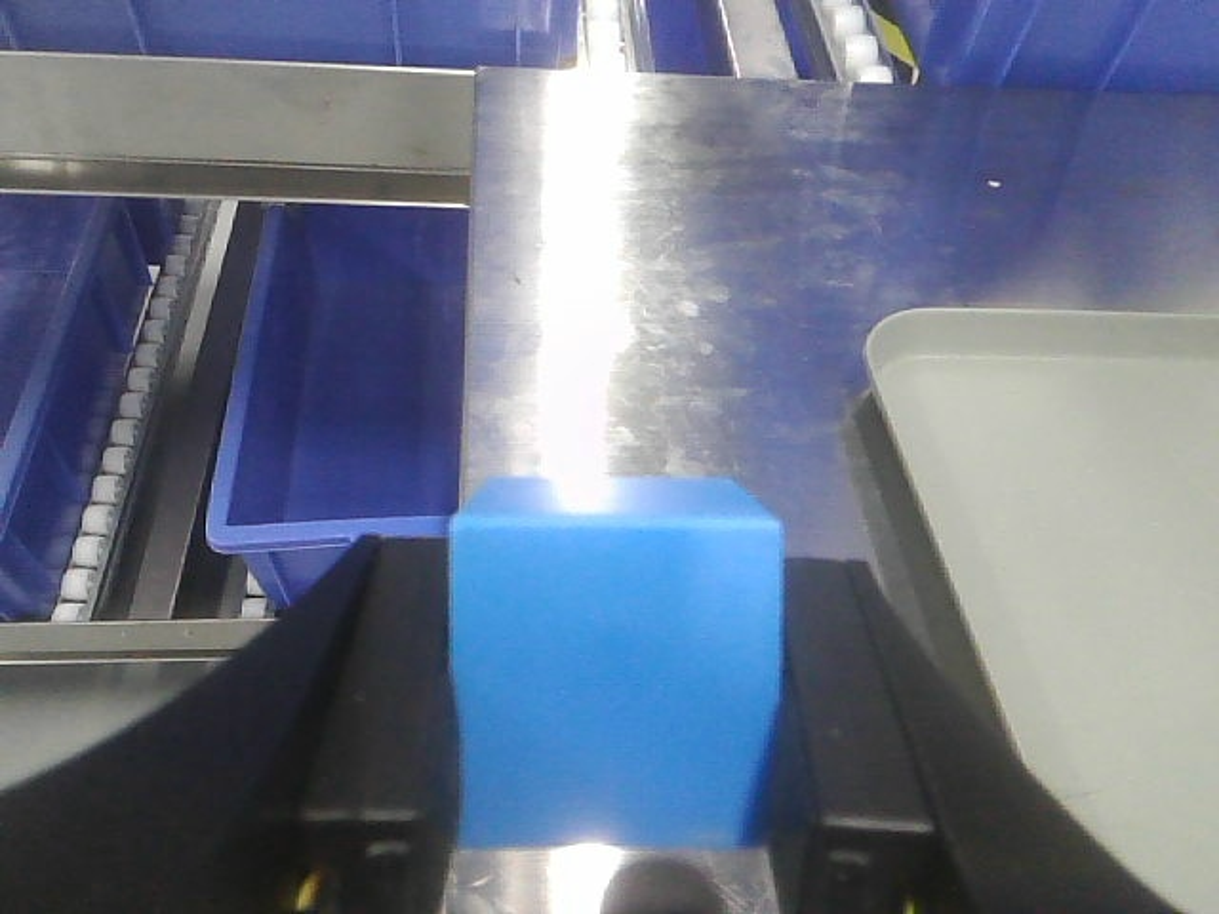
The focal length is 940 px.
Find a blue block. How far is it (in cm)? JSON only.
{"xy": [619, 614], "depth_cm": 9.4}
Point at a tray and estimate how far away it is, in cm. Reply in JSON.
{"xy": [1056, 438], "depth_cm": 33.6}
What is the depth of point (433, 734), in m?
0.084
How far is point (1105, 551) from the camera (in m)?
0.302
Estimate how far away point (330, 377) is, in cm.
110.3
